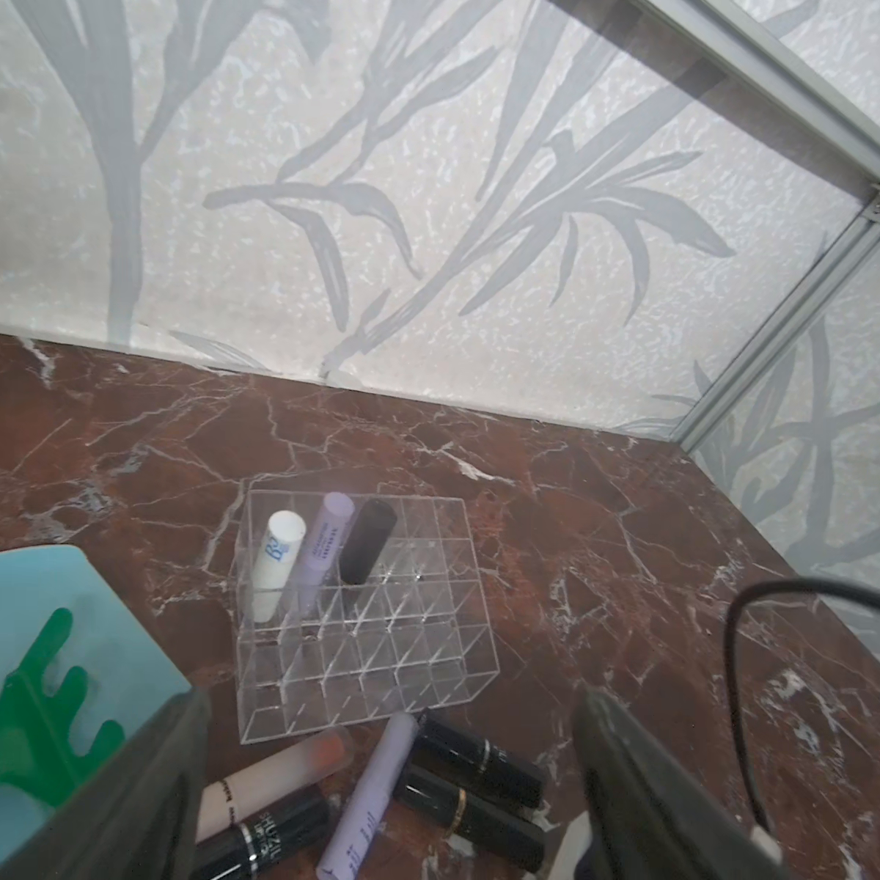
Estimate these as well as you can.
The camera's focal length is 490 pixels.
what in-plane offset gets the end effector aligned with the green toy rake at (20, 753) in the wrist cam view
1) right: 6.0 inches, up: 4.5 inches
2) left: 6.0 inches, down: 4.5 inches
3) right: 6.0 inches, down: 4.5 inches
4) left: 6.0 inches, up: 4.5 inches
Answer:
2
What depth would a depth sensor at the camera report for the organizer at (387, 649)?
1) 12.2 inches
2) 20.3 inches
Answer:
1
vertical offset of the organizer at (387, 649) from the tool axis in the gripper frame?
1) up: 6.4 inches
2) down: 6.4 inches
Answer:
2
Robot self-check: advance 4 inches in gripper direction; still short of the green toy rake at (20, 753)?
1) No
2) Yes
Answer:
1
